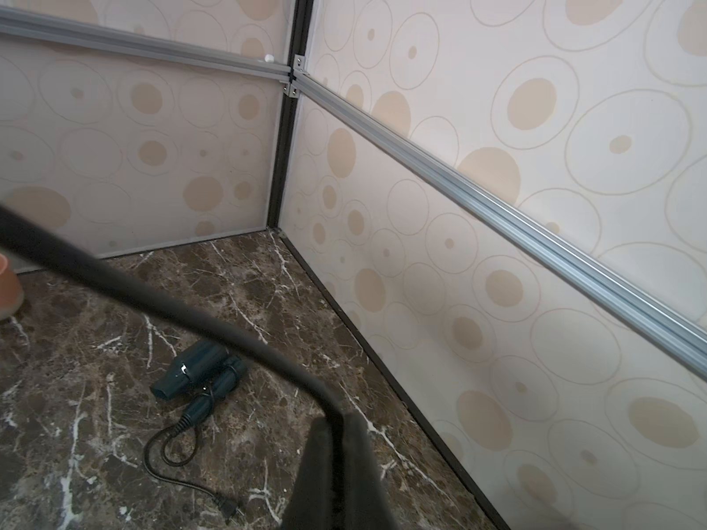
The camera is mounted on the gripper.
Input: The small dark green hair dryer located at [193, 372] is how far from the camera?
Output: It's about 0.502m away.
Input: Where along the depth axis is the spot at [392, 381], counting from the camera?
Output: 0.702m or so.
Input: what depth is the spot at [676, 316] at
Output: 0.342m.
